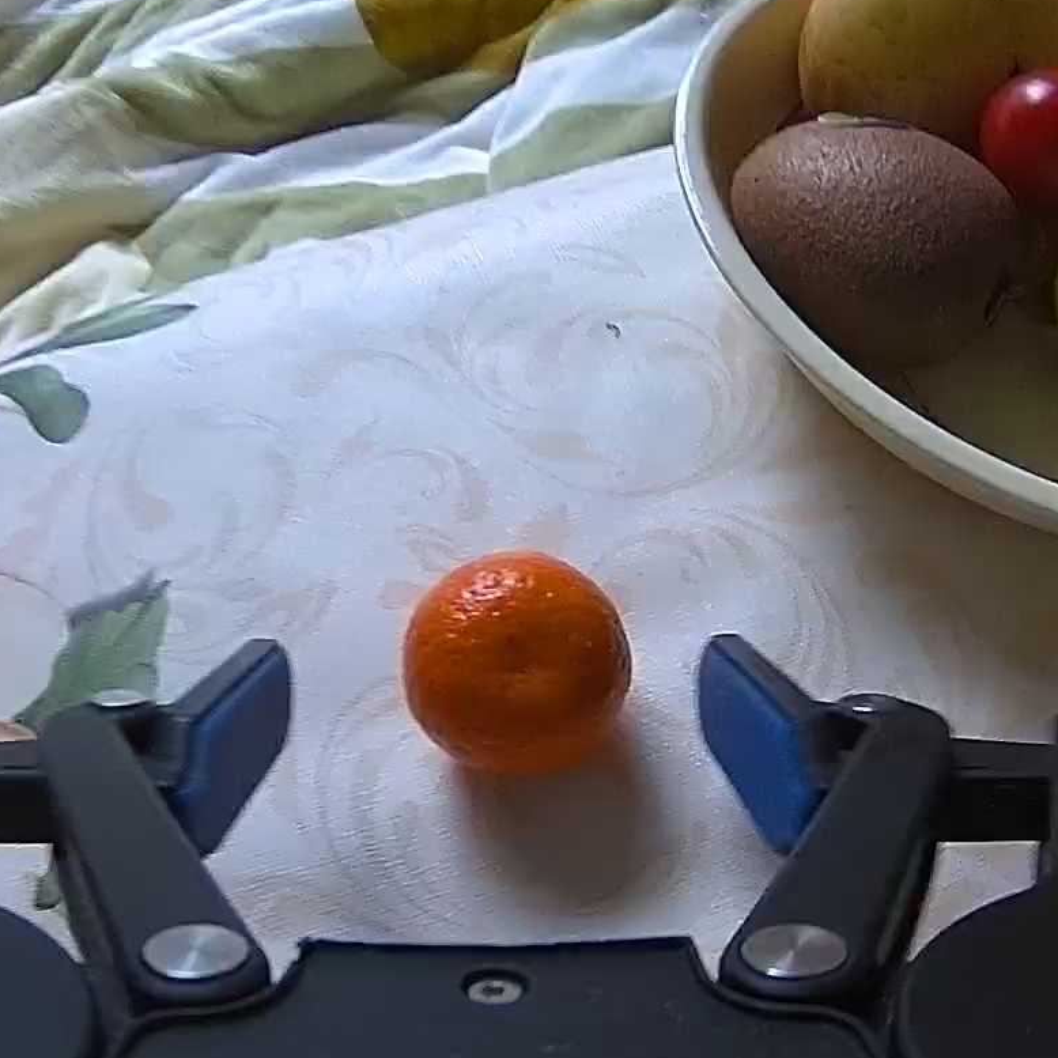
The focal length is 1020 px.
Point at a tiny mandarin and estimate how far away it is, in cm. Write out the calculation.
Position in the image: (512, 647)
Edges: (403, 663), (630, 663)
Size in the image = 630 - 403 = 227 px
Physical size ≈ 3.6 cm
Depth = focal length * physical size / size in the image = 1020 * 3.6 / 227 = 16.2 cm
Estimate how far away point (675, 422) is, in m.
0.21
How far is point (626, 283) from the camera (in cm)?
23.4
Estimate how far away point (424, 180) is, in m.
0.54
